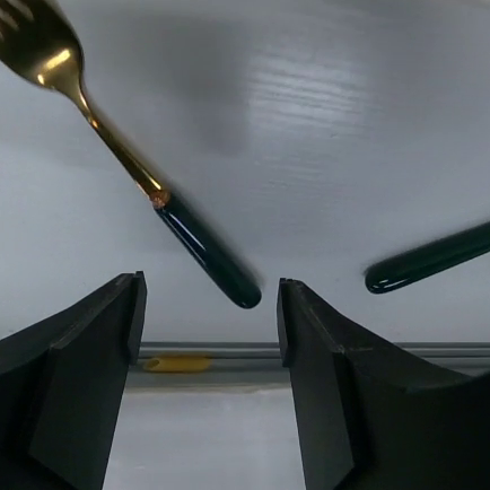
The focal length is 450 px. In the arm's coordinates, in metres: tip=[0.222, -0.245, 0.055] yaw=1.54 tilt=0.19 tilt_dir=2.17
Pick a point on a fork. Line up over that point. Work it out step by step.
Fork: pixel (14, 24)
Spot straight below the gripper: (194, 199)
Gap right in the picture ≈ -0.049 m
Gap up in the picture ≈ 0.072 m
Picture right, in the arm's axes = (cos(yaw), sin(yaw)) = (cos(1.54), sin(1.54)) = (0.031, 1.000)
Picture up, in the arm's axes = (-sin(yaw), cos(yaw)) = (-1.000, 0.031)
Move = gap right × picture right + gap up × picture up = -0.049 × (0.031, 1.000) + 0.072 × (-1.000, 0.031) = (-0.074, -0.047) m
Target = tip + move = (0.222, -0.245) + (-0.074, -0.047) = (0.148, -0.292) m
Distance to move = √((-0.074)² + (-0.047)²) = 0.088 m
Lined up before moving (within 0.02 m)? 0.088 ≥ 0.02, so no
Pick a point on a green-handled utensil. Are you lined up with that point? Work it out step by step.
Green-handled utensil: pixel (430, 260)
Spot straight below the gripper: (194, 199)
Gap right in the picture ≈ 0.114 m
Gap up in the picture ≈ -0.045 m
Picture right, in the arm's axes = (cos(yaw), sin(yaw)) = (cos(1.54), sin(1.54)) = (0.031, 1.000)
Picture up, in the arm's axes = (-sin(yaw), cos(yaw)) = (-1.000, 0.031)
Move = gap right × picture right + gap up × picture up = 0.114 × (0.031, 1.000) + (-0.045) × (-1.000, 0.031) = (0.049, 0.113) m
Target = tip + move = (0.222, -0.245) + (0.049, 0.113) = (0.271, -0.132) m
Distance to move = √(0.049² + 0.113²) = 0.123 m
Lined up (within 0.02 m)? 0.123 ≥ 0.02, so no
